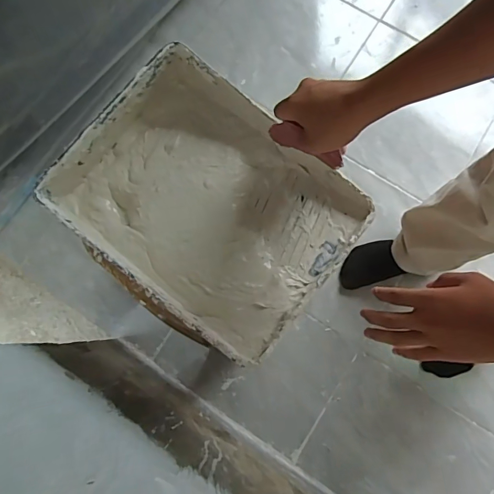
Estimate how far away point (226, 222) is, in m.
0.50
